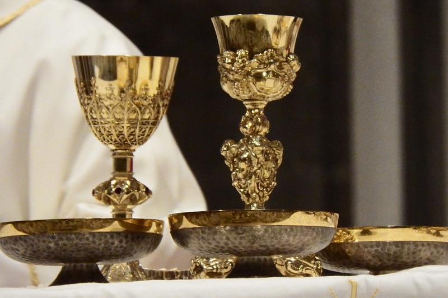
Can u tell how long the hammered silver bowl at (252, 232) is
(Unit: m) Digits only.
0.15
i need the depth for the filigree gold chalice at (256, 164)
(Unit: m) Digits only.
1.81
How far away does the hammered silver bowl at (252, 232) sit from the point where this was shot in m? Digits only.
1.63
